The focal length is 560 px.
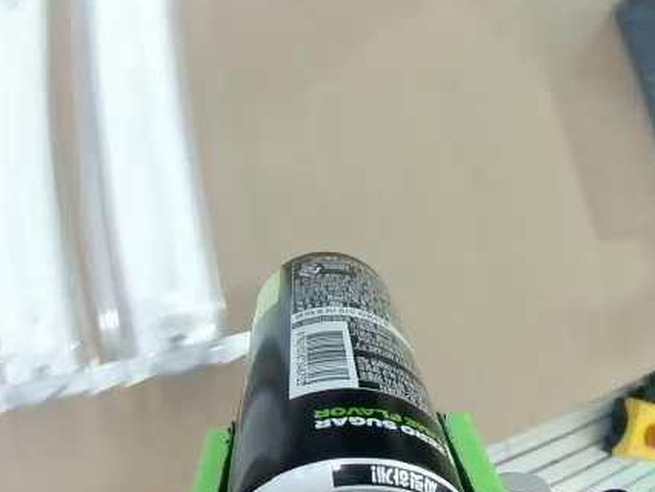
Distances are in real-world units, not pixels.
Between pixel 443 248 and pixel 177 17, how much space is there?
323mm

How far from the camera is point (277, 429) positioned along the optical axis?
0.118 meters

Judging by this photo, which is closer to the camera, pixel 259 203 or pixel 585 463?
pixel 259 203

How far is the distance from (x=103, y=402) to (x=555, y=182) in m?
0.474

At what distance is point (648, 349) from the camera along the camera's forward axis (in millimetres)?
542

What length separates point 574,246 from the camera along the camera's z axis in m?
0.534

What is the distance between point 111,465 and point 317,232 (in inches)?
10.37

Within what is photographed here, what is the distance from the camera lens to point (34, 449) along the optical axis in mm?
402

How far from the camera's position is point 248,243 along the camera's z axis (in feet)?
1.516

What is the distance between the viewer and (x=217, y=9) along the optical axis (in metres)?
0.483

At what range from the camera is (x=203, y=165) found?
0.461 metres

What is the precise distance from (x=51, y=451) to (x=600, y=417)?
2.156ft

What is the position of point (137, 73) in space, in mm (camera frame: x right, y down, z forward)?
(-163, -151, 449)

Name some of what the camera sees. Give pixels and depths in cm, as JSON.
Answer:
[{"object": "can", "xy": [340, 388], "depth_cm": 12.6}, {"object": "dispenser", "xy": [88, 172], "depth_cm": 43.5}]

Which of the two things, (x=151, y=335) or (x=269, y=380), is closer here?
(x=269, y=380)

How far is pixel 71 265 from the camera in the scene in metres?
0.423

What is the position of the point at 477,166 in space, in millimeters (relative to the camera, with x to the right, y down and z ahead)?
(143, -76, 518)

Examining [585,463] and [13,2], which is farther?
[585,463]
